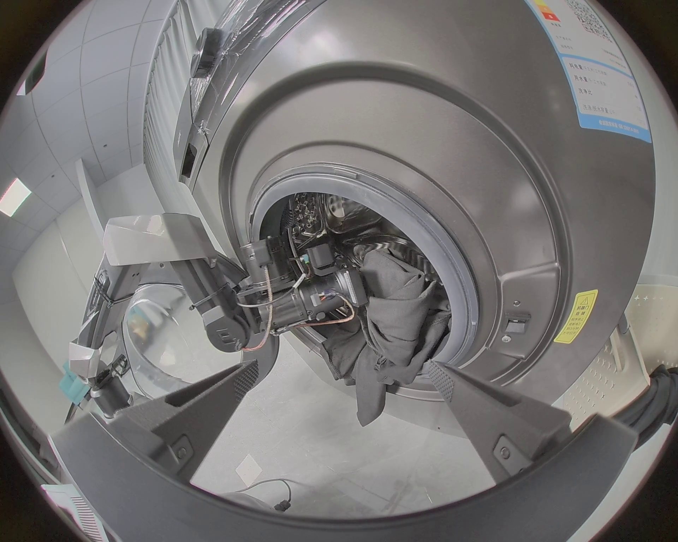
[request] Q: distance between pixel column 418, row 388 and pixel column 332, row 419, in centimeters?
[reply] It comes to 38.2 centimeters.
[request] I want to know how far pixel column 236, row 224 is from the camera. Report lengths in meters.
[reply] 0.280 meters, roughly.
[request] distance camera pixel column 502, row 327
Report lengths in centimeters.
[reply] 11.8 centimeters from the camera.
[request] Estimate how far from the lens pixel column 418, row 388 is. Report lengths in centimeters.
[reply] Estimated at 26.7 centimeters.
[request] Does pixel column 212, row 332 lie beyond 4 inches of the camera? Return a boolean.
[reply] true
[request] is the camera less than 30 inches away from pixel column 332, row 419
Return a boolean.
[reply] true
